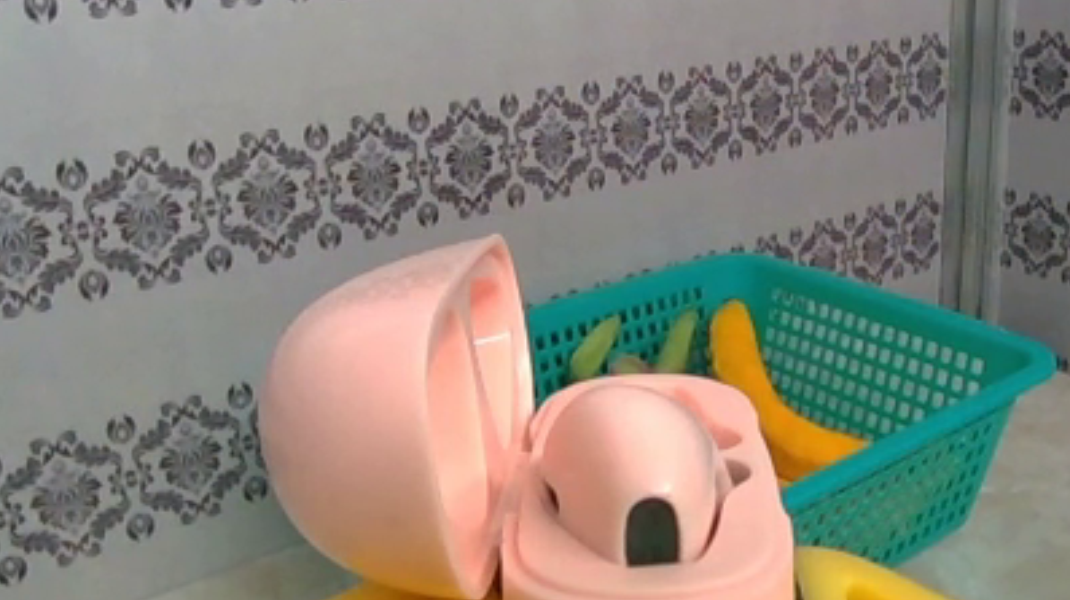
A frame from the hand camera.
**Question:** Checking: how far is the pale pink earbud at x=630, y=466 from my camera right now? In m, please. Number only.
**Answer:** 0.069

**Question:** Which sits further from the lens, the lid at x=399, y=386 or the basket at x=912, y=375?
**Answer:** basket

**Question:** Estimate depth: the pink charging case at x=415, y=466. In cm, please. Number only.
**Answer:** 6.5

